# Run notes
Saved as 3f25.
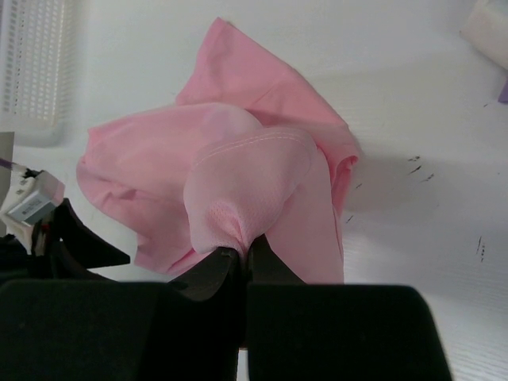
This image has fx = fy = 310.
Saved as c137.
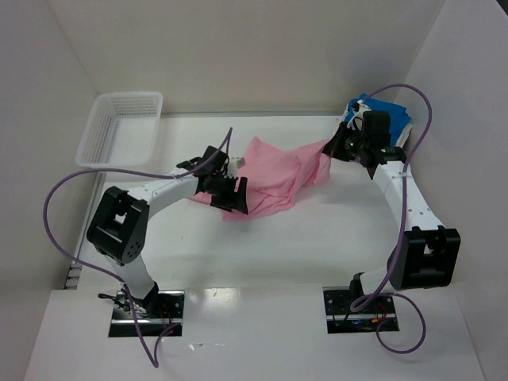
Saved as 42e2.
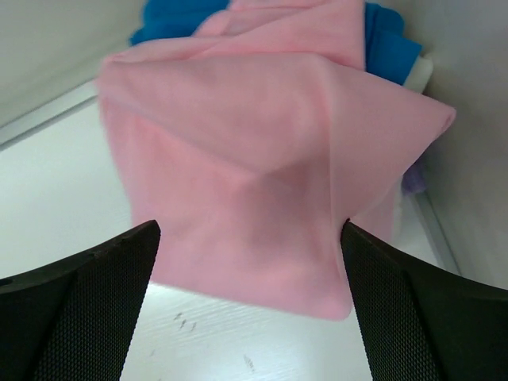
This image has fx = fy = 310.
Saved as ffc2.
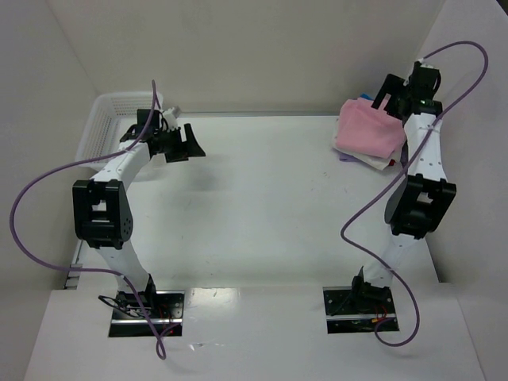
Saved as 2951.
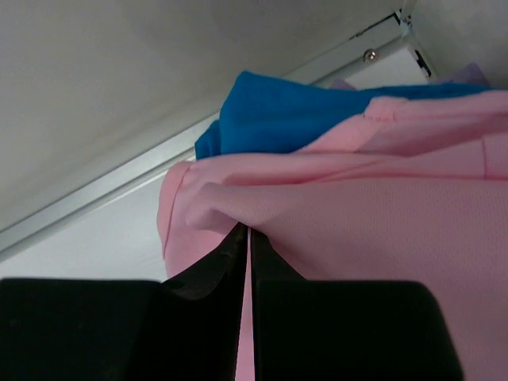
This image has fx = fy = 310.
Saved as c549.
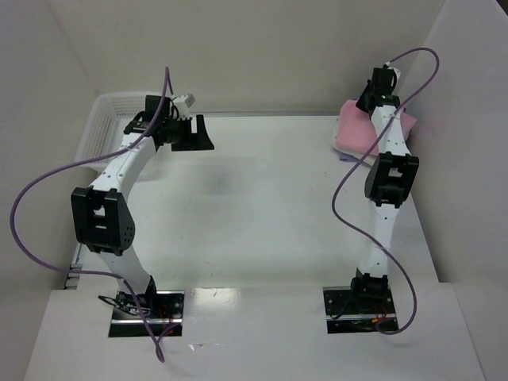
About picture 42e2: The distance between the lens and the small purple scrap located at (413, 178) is 0.300 m.
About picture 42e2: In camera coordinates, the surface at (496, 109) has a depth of 0.176 m.
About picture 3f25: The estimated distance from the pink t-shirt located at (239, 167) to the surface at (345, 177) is 0.213 m.
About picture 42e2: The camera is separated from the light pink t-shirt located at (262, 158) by 0.190 m.
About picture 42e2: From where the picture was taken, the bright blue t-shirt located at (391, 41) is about 0.201 m away.
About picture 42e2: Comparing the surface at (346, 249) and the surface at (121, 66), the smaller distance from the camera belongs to the surface at (346, 249).
